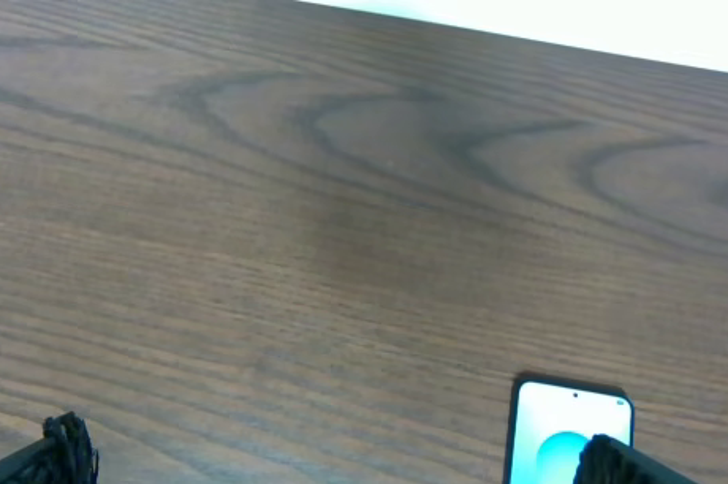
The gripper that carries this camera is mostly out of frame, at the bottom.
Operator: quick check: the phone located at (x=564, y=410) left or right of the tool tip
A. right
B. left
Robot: A. right
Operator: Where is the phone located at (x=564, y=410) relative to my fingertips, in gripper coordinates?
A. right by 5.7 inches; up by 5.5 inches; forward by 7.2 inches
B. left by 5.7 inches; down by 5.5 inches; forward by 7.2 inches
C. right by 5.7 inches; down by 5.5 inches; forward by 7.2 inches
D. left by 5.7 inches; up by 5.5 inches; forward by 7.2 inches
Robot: C. right by 5.7 inches; down by 5.5 inches; forward by 7.2 inches
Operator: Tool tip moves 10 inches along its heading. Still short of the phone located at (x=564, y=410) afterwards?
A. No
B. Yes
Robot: A. No
